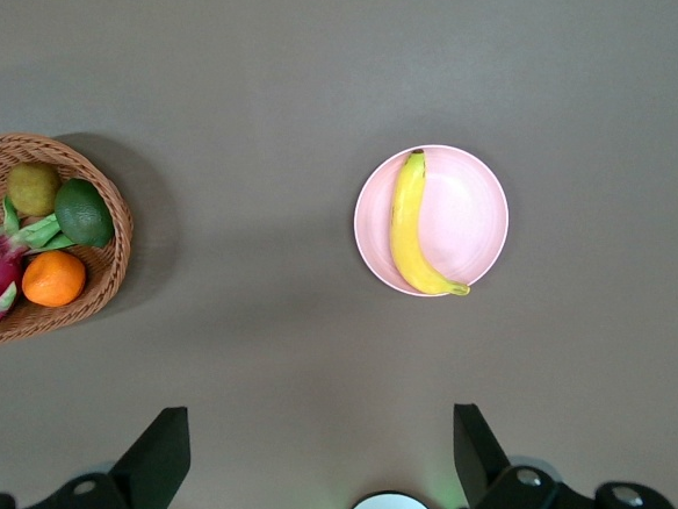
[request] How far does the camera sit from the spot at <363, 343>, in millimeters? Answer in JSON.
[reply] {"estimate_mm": 648}
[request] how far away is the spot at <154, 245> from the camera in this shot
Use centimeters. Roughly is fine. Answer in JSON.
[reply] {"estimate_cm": 63}
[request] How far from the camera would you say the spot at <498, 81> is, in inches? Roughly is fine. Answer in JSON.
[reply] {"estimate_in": 22}
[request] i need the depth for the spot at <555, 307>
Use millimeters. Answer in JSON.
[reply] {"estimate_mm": 617}
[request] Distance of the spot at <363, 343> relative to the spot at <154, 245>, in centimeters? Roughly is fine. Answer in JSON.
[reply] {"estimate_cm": 32}
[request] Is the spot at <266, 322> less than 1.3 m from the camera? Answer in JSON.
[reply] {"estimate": true}
